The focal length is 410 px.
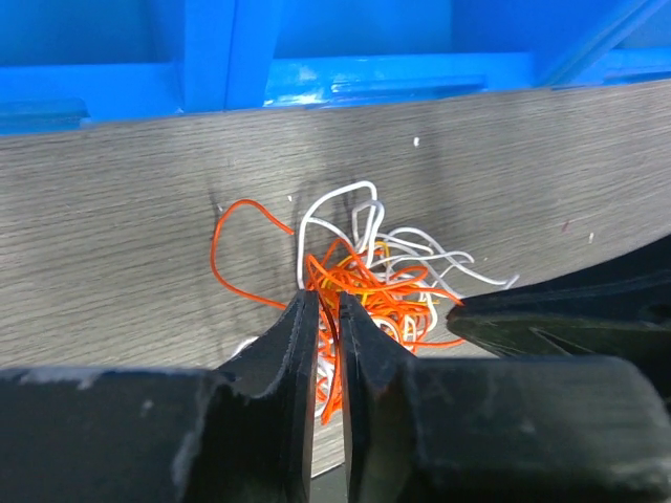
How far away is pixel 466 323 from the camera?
18.5 cm

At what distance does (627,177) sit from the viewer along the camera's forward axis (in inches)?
12.72

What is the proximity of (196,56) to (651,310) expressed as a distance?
0.538ft

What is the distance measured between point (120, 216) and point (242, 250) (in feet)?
0.182

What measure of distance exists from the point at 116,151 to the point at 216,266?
6.5cm

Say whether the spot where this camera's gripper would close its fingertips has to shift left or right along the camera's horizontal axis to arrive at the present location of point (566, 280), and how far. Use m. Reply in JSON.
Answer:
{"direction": "right", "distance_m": 0.098}

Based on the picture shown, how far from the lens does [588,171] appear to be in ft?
0.987

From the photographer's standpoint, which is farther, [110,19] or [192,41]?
[110,19]

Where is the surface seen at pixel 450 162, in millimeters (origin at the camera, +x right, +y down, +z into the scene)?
(68, -54, 244)

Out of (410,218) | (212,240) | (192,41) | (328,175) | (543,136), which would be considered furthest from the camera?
(543,136)

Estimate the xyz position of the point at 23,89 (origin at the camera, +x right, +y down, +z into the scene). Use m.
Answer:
(-0.083, -0.044, 0.108)

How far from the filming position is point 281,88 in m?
0.137

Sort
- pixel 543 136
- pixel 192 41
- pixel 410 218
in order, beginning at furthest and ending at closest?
pixel 543 136
pixel 410 218
pixel 192 41

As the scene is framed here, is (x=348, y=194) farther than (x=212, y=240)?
Yes

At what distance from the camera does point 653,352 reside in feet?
0.471

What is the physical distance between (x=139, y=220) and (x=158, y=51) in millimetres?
69

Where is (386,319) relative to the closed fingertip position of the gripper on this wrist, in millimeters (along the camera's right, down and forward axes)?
(27, 13, 50)

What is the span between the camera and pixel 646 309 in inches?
5.52

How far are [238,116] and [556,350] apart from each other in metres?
0.171

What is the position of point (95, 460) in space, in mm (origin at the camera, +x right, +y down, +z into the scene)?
(-18, 15, 30)

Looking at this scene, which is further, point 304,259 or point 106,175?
point 304,259

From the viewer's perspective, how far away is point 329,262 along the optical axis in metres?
0.222

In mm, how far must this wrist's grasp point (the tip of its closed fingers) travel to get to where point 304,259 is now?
70

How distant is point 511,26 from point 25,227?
22.7 cm

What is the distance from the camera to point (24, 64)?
0.486 feet

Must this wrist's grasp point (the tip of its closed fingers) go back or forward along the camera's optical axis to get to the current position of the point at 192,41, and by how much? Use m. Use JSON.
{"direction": "back", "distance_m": 0.047}

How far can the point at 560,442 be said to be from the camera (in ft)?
0.101
